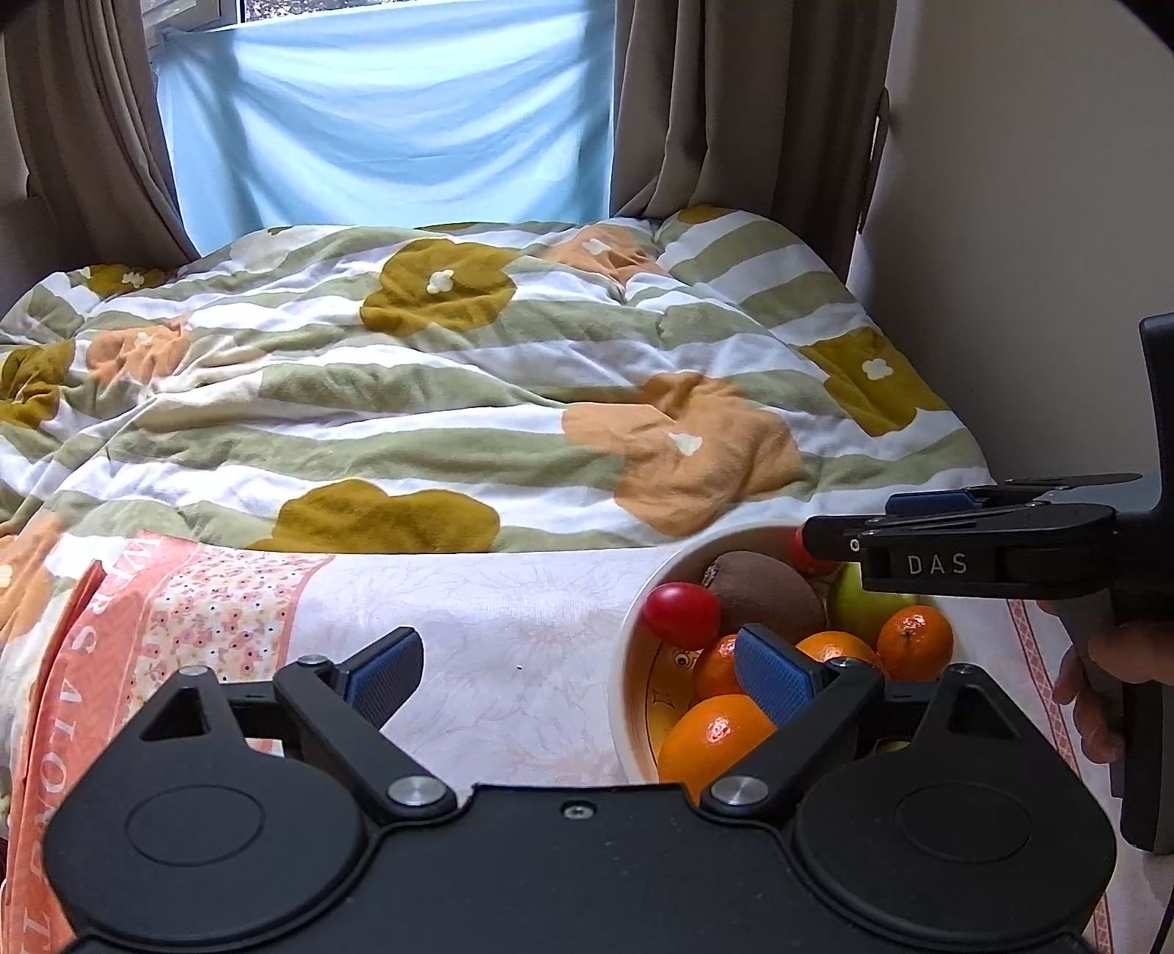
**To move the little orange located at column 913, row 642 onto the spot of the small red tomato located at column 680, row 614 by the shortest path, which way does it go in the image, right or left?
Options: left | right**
left

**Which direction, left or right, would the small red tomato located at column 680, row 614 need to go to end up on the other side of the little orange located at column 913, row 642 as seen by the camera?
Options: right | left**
right

